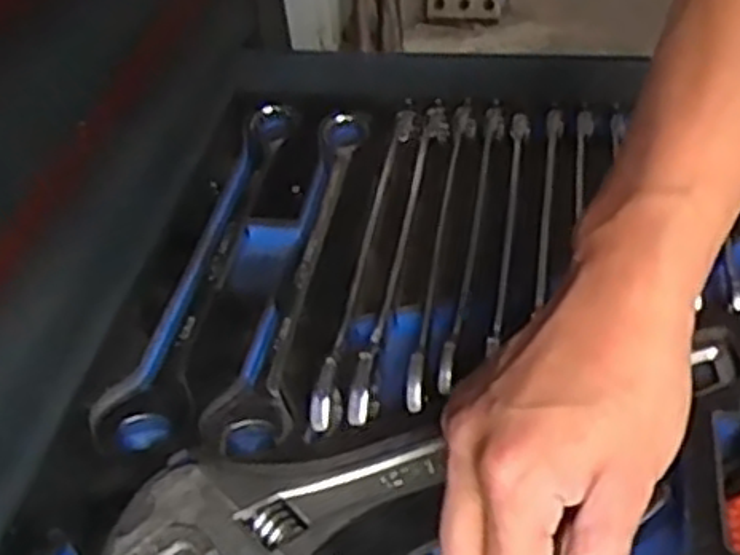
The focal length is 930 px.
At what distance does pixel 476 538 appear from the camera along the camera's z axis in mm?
321

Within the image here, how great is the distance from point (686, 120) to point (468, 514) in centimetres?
15.6

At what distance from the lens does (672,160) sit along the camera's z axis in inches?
12.45

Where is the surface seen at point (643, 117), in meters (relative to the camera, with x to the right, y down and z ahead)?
(0.099, -0.058, 0.331)

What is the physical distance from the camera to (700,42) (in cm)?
32.2

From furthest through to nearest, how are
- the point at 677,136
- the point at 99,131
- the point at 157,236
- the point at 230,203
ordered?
the point at 230,203
the point at 157,236
the point at 99,131
the point at 677,136

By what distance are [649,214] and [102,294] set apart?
10.39 inches

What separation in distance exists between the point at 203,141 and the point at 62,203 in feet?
0.585

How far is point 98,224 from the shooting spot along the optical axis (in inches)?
17.43

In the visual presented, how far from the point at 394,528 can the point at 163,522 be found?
9.7cm

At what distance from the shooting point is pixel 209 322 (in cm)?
49.2

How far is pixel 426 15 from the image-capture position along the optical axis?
2081 millimetres

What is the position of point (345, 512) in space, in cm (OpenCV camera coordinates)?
(-1.0, 10.0, 39.4)

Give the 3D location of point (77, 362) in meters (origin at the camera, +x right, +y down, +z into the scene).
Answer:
(-0.135, 0.039, 0.430)

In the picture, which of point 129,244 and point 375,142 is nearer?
point 129,244

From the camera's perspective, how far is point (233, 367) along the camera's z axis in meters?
0.464

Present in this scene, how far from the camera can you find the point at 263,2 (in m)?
0.607

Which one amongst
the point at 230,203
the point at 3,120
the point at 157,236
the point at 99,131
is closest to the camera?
the point at 3,120

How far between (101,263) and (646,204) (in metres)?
0.261

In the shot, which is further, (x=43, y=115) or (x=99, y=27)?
(x=99, y=27)

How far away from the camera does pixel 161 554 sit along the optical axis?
383 millimetres

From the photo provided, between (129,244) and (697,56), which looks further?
(129,244)

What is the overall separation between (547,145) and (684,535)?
0.268 metres
